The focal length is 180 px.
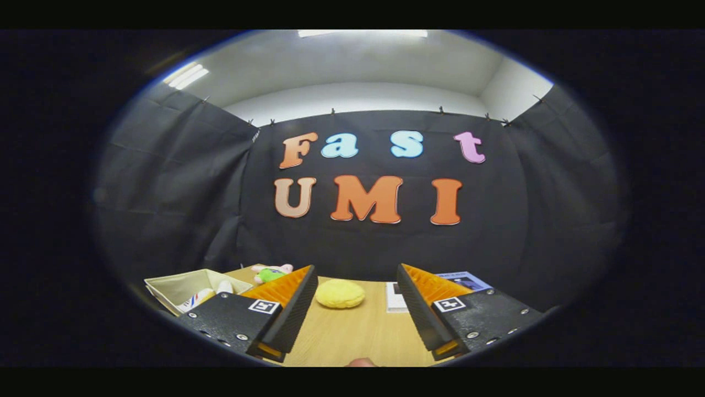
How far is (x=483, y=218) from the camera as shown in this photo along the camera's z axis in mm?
699

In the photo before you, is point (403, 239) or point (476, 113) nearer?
point (403, 239)

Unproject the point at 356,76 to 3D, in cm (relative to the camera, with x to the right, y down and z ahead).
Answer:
(-0.8, -164.1, 150.3)

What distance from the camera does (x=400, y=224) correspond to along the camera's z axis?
0.776 m

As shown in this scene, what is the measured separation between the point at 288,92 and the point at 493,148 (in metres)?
2.175

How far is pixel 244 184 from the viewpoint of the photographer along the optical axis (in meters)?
0.965

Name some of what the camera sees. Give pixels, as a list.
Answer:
- soft yellow puff (340, 293)
- table (352, 336)
- box (165, 286)
- white card (395, 298)
- small plush toy (271, 272)
- booklet (462, 280)

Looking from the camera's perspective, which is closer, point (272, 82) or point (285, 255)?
point (285, 255)

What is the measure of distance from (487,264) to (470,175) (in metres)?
0.512

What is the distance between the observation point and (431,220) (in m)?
0.749

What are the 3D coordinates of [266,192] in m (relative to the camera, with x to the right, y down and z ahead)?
(-0.521, -0.090, 0.946)

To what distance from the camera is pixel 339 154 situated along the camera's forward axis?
2.869 feet

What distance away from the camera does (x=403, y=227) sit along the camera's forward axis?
30.37 inches

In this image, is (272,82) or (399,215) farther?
(272,82)

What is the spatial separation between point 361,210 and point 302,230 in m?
0.325

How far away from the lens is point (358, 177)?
83.7 cm

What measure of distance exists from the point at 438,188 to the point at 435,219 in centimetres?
16.0

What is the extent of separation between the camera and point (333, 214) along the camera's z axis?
2.757ft
